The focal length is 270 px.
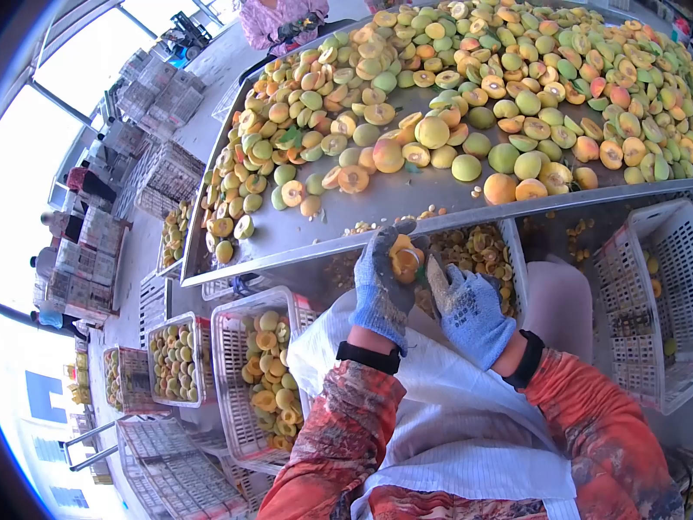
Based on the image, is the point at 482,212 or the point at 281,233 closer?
the point at 482,212

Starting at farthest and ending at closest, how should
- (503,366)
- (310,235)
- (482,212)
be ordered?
(310,235), (482,212), (503,366)

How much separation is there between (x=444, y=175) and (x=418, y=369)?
0.372 meters

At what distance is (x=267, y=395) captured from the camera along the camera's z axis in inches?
28.77

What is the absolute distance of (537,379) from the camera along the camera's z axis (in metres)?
0.209

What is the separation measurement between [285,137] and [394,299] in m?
0.573

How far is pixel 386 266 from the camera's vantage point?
0.957 feet

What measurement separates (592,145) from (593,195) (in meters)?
0.123

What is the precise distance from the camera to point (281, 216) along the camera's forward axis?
652mm

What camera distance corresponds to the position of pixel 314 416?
26.0cm

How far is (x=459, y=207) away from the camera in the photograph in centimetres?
45.4

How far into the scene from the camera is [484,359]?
247mm

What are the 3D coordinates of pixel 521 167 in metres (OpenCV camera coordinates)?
(0.304, -0.168, 0.374)

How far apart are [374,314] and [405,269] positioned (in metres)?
0.082

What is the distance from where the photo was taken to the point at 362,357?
269 millimetres

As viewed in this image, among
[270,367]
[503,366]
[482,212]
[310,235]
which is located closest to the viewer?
[503,366]

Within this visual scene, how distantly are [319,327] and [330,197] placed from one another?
0.950 feet

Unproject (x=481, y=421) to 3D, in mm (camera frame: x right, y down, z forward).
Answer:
(177, 219, 276)

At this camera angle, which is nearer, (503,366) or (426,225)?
(503,366)

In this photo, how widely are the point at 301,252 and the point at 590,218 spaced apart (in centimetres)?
96.0

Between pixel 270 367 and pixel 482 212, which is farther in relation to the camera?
pixel 270 367

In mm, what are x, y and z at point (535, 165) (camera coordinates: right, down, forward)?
(324, -170, 357)

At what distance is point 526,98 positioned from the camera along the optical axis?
0.400 meters
